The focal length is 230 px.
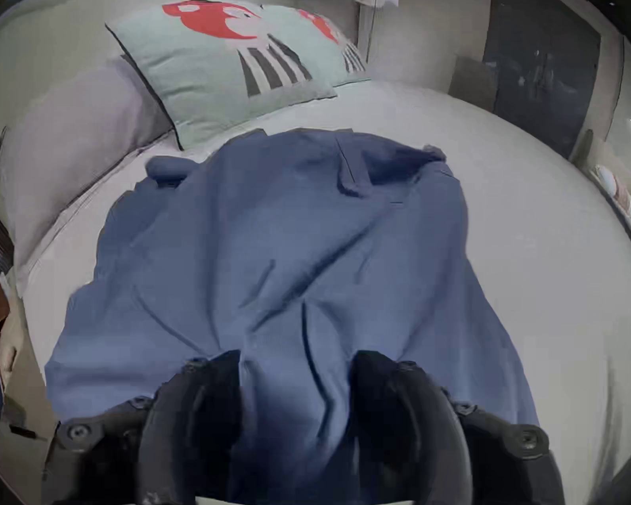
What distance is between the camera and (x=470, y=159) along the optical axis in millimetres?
295

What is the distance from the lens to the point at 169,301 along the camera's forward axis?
141mm

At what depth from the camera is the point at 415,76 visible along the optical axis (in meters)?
1.787

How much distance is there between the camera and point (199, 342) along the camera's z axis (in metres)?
0.130

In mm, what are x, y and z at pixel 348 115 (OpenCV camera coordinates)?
(64, -258, 374)

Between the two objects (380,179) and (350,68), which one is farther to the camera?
(350,68)

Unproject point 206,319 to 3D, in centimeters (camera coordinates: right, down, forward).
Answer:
(-7.5, 4.6, 14.0)

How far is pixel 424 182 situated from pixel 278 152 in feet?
0.508

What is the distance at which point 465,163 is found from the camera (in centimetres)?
28.2

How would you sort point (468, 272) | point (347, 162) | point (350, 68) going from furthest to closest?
point (350, 68) → point (347, 162) → point (468, 272)

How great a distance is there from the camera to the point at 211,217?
0.163 m

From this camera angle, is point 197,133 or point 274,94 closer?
point 197,133

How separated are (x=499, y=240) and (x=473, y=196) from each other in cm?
7.1

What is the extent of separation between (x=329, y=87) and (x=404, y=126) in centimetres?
24.0

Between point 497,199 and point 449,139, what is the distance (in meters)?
0.187

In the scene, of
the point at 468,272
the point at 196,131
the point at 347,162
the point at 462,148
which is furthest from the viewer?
the point at 462,148

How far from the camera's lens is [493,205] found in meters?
0.215

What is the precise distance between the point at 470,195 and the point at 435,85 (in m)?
2.569

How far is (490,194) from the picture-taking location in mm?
232

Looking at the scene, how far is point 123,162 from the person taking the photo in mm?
273

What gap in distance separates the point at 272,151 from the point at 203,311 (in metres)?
0.172

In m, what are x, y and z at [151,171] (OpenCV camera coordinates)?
(-0.200, -0.102, 0.217)

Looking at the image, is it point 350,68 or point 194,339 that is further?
point 350,68
